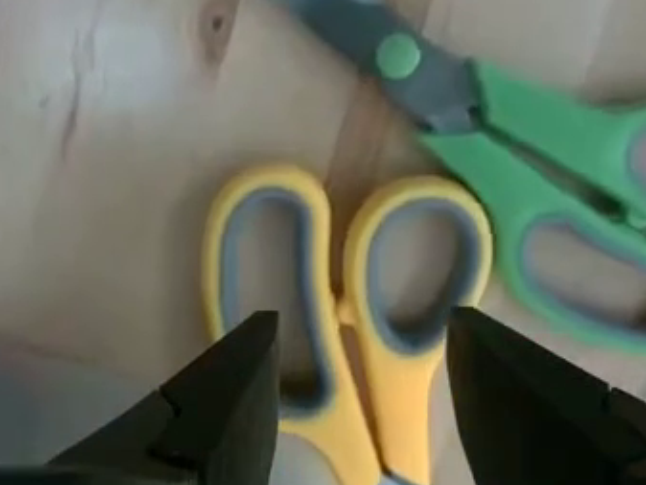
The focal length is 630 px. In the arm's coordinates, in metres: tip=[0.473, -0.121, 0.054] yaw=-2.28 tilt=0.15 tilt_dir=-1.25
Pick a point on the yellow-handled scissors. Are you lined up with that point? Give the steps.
Yellow-handled scissors: pixel (355, 328)
Going straight down, the gripper lands at: (343, 263)
Gap right in the image ≈ 0.004 m
Gap up in the image ≈ -0.019 m
Image right, in the arm's axes = (cos(yaw), sin(yaw)) = (cos(-2.28), sin(-2.28)) = (-0.651, -0.759)
Image up, in the arm's axes = (-sin(yaw), cos(yaw)) = (0.759, -0.651)
Move = gap right × image right + gap up × image up = 0.004 × (-0.651, -0.759) + (-0.019) × (0.759, -0.651) = (-0.017, 0.009) m
New position = tip + move = (0.473, -0.121) + (-0.017, 0.009) = (0.456, -0.112) m
Length of the move = √((-0.017)² + 0.009²) = 0.019 m
Lined up (within 0.02 m)? 0.019 < 0.02, so yes
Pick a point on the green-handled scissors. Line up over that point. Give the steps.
Green-handled scissors: pixel (579, 165)
Going straight down, the gripper lands at: (343, 263)
Gap right in the image ≈ 0.059 m
Gap up in the image ≈ 0.025 m
Image right, in the arm's axes = (cos(yaw), sin(yaw)) = (cos(-2.28), sin(-2.28)) = (-0.651, -0.759)
Image up, in the arm's axes = (-sin(yaw), cos(yaw)) = (0.759, -0.651)
Move = gap right × image right + gap up × image up = 0.059 × (-0.651, -0.759) + 0.025 × (0.759, -0.651) = (-0.019, -0.061) m
New position = tip + move = (0.473, -0.121) + (-0.019, -0.061) = (0.454, -0.182) m
Length of the move = √((-0.019)² + (-0.061)²) = 0.064 m
Lined up to begin with (within 0.02 m)? 0.064 ≥ 0.02, so no
